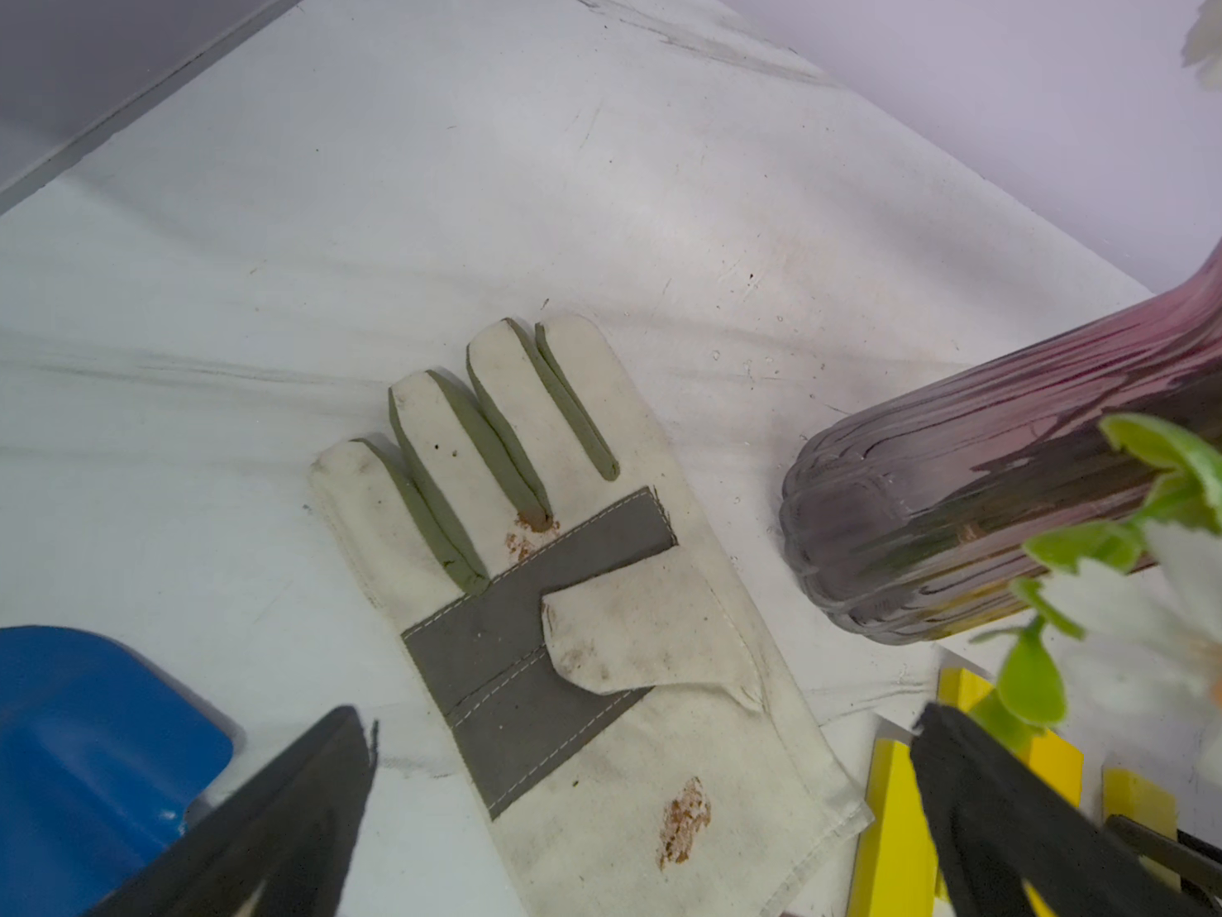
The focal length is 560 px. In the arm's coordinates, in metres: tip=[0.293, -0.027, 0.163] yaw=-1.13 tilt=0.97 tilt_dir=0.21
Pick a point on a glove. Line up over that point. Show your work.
Glove: pixel (666, 793)
Spot straight below the gripper: (536, 728)
Error right in the picture ≈ 0.056 m
Error up in the picture ≈ -0.023 m
Picture right, in the arm's axes = (cos(yaw), sin(yaw)) = (cos(-1.13), sin(-1.13)) = (0.427, -0.904)
Picture up, in the arm's axes = (-sin(yaw), cos(yaw)) = (0.904, 0.427)
Move = error right * picture right + error up * picture up = 0.056 * (0.427, -0.904) + (-0.023) * (0.904, 0.427) = (0.003, -0.060) m
Goal = tip + move = (0.293, -0.027) + (0.003, -0.060) = (0.296, -0.087) m
Distance to move = sqrt(0.003^2 + (-0.060)^2) = 0.060 m
Lined up before the move (within 0.02 m)? 0.060 >= 0.02, so no
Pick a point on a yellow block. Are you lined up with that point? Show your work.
Yellow block: pixel (1135, 799)
Spot straight below the gripper: (536, 728)
Error right in the picture ≈ 0.297 m
Error up in the picture ≈ -0.032 m
Picture right, in the arm's axes = (cos(yaw), sin(yaw)) = (cos(-1.13), sin(-1.13)) = (0.427, -0.904)
Picture up, in the arm's axes = (-sin(yaw), cos(yaw)) = (0.904, 0.427)
Move = error right * picture right + error up * picture up = 0.297 * (0.427, -0.904) + (-0.032) * (0.904, 0.427) = (0.098, -0.282) m
Goal = tip + move = (0.293, -0.027) + (0.098, -0.282) = (0.391, -0.309) m
Distance to move = sqrt(0.098^2 + (-0.282)^2) = 0.299 m
Lined up (within 0.02 m)? 0.299 >= 0.02, so no
